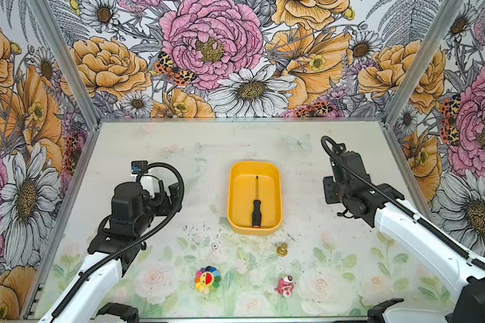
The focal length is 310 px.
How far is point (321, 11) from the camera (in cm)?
94.8
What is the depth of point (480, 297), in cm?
40.4
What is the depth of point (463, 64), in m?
0.891
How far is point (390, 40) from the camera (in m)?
1.022
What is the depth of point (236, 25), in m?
0.979
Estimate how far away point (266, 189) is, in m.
1.032
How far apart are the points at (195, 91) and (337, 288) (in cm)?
80.4
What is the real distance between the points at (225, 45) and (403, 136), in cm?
76.3
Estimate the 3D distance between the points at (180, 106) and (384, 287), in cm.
91.1
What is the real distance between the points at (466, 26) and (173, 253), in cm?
106.0
